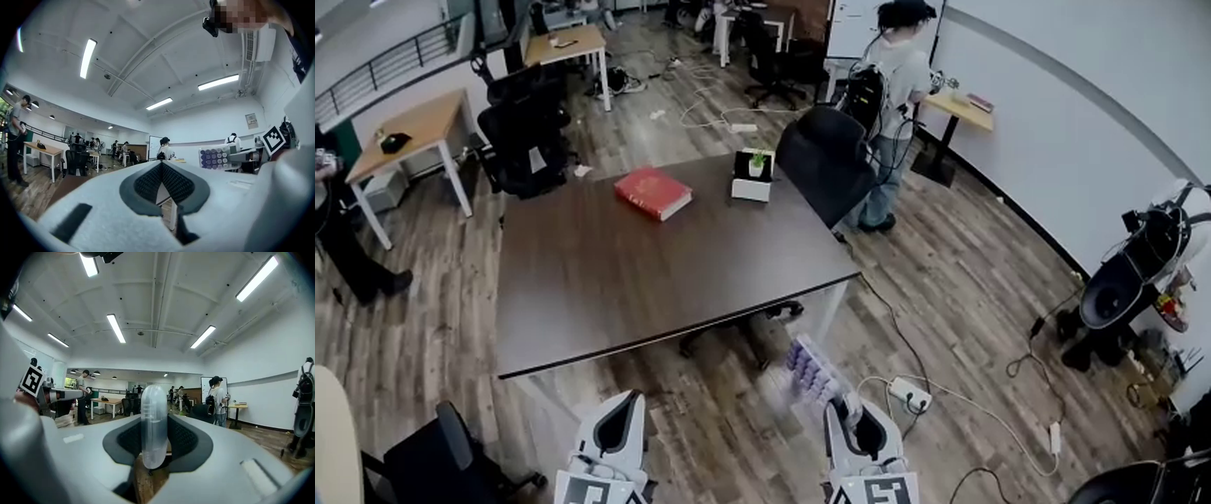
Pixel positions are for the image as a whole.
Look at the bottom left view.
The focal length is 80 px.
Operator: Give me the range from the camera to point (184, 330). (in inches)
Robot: It's 99.9 in away.
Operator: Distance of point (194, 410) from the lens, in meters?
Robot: Roughly 1.161 m from the viewpoint.
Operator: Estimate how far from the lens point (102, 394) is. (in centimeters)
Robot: Approximately 313.5 cm.
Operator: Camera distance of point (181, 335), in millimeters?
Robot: I'd estimate 2830 mm.
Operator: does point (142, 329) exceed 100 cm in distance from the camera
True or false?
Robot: True.
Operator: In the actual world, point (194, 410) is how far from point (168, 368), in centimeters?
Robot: The distance is about 268.7 cm.
